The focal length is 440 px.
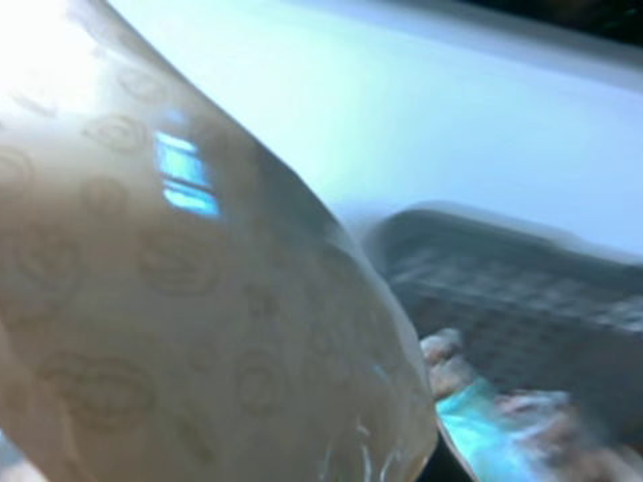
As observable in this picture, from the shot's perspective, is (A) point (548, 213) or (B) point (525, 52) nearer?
(B) point (525, 52)

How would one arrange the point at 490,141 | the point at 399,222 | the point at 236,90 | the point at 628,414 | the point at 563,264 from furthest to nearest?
1. the point at 628,414
2. the point at 490,141
3. the point at 236,90
4. the point at 563,264
5. the point at 399,222

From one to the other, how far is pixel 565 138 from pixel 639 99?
0.232 feet

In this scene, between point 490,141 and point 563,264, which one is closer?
point 563,264

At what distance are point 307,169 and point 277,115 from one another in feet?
0.265

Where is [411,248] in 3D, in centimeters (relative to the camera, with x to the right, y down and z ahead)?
(7.9, 0.7, 39.8)

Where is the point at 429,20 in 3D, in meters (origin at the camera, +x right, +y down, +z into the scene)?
(0.107, -0.221, 0.446)

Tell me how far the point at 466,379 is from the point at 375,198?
23.7 centimetres

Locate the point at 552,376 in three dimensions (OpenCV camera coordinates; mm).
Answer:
(270, 160, 533)

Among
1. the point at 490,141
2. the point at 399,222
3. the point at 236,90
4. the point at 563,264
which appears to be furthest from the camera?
the point at 490,141

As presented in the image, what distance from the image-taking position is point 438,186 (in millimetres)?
549

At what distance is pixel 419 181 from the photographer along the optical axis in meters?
0.544

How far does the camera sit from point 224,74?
17.60 inches

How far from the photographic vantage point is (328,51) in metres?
0.432

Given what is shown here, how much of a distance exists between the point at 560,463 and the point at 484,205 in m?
0.301

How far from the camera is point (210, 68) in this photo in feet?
1.455

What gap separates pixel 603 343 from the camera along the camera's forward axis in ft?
1.606

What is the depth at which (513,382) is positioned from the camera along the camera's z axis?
544 millimetres

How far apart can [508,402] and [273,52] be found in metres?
0.493

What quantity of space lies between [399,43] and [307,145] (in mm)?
146

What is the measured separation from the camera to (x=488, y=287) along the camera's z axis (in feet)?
1.424

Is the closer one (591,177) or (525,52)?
(525,52)

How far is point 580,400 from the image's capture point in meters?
0.567
